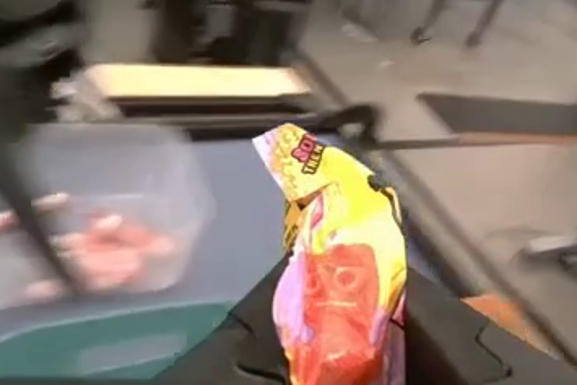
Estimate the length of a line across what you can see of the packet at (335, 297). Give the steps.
True span ≈ 2.1 cm
Edges: (273, 304), (403, 290)
Span in pixels = sqrt((403 - 273)^2 + (304 - 290)^2) = 131 px
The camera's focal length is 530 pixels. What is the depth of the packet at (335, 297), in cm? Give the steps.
Distance = focal length * true span / span in pixels = 530 * 2.1 / 131 = 8.5 cm
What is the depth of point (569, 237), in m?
2.144
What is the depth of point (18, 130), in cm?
17.1
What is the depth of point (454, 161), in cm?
246.4
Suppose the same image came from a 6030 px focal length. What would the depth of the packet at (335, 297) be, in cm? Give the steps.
Distance = focal length * true span / span in pixels = 6030 * 2.1 / 131 = 96.7 cm
